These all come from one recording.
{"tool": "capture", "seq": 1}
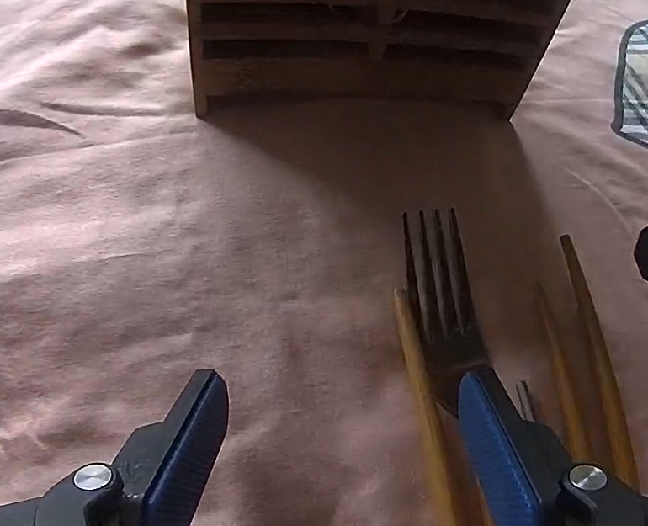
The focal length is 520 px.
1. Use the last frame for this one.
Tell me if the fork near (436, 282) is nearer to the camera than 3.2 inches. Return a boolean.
false
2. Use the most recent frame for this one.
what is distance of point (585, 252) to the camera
I'd estimate 7.0 inches.
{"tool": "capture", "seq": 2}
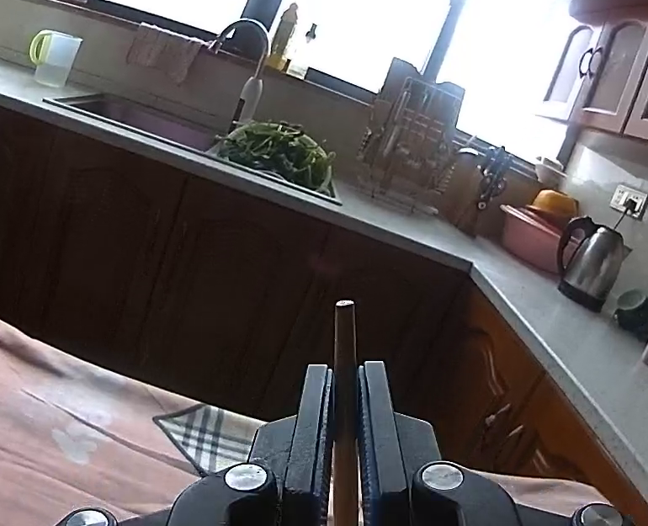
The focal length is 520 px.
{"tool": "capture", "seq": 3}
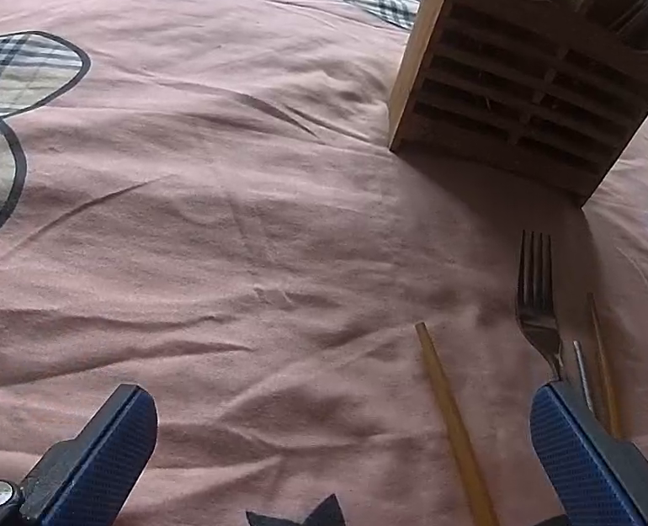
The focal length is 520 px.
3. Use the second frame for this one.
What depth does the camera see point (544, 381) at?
I'd estimate 32.1 inches.
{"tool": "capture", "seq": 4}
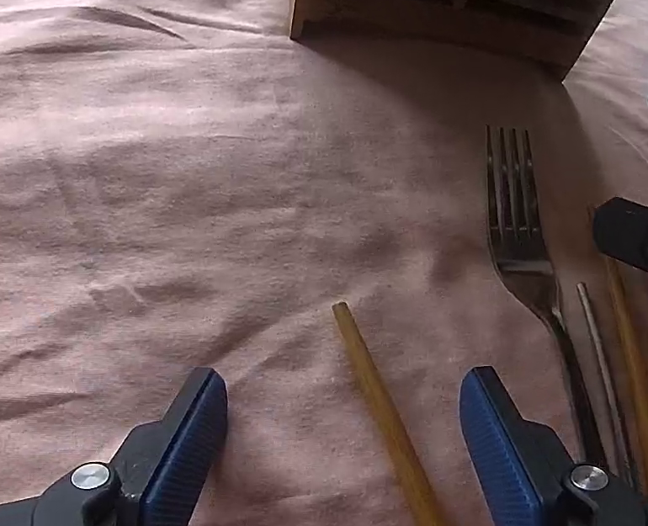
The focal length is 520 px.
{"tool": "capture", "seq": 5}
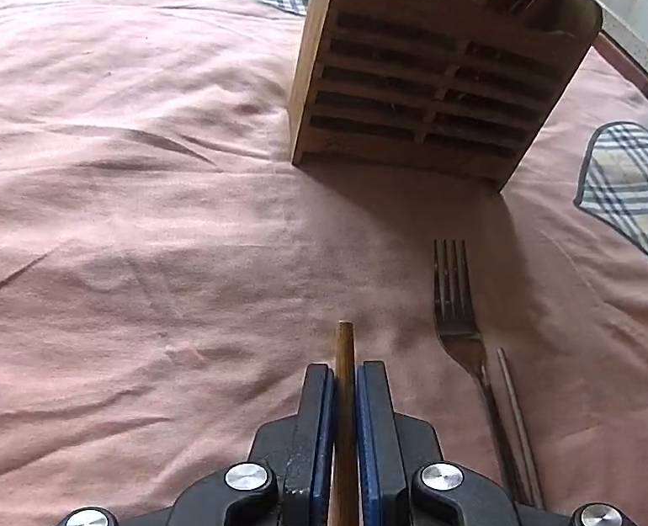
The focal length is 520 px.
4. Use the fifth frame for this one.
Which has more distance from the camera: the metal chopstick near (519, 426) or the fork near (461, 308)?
The fork is the farther one.
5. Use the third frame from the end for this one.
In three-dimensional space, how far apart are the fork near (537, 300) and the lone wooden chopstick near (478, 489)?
Roughly 4.2 inches in a straight line.
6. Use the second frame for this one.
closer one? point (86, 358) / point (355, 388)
point (355, 388)
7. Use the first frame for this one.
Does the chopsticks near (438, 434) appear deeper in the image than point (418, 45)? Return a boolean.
false
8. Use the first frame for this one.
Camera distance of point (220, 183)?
The depth is 6.8 inches.
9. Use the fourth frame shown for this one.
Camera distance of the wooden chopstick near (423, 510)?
4.4 inches.
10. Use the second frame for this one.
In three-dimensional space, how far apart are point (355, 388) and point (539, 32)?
81.1 inches
